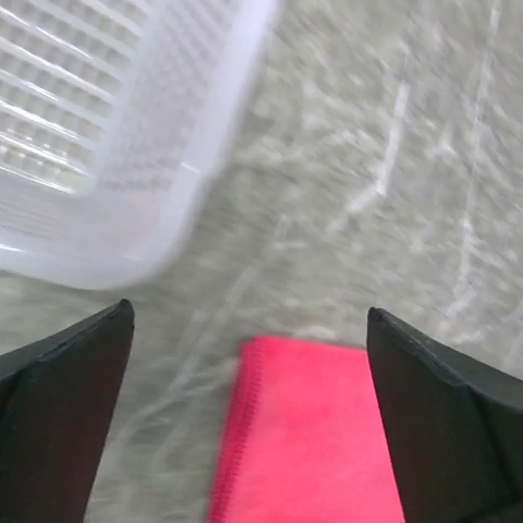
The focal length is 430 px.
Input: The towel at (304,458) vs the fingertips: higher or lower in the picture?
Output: In the picture, the towel at (304,458) appears lower than the fingertips.
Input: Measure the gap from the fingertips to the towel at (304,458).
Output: Straight-line range from the fingertips to the towel: 22.9 cm.
